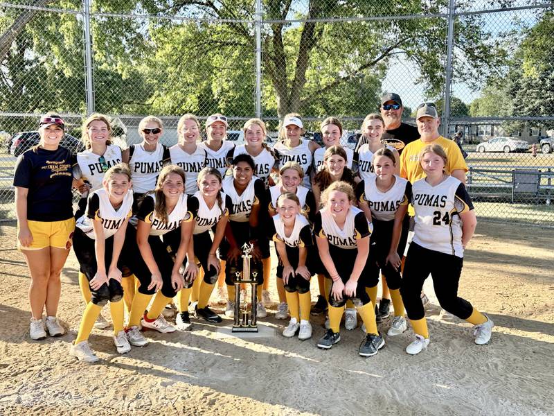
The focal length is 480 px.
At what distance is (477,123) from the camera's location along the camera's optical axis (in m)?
7.92

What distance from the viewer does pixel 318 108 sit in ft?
37.7

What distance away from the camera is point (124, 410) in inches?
117

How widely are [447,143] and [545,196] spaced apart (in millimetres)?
8673

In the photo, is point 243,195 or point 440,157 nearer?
point 440,157

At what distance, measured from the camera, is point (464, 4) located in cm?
986

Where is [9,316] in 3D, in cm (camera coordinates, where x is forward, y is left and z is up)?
(452, 251, -102)

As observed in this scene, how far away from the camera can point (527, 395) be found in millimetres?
3152

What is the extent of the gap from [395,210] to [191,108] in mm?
8907

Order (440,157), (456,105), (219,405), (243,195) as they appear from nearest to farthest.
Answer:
(219,405) < (440,157) < (243,195) < (456,105)

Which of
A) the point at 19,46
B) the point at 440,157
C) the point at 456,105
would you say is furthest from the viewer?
the point at 19,46

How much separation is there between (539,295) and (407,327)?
1.86 m

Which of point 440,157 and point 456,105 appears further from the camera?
point 456,105

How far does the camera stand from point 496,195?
39.7 feet

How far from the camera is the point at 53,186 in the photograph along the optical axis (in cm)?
396

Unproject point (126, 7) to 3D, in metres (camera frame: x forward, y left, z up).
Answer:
(10.72, 3.35, 4.45)

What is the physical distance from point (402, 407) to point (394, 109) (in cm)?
286

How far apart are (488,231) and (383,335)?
542 cm

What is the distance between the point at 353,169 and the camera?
4.59 meters

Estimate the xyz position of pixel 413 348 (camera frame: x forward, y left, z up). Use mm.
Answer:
(3768, -1071, -1098)

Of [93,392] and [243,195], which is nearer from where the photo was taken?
[93,392]

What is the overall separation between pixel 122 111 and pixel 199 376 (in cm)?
1289

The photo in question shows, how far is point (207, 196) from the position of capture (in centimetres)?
410
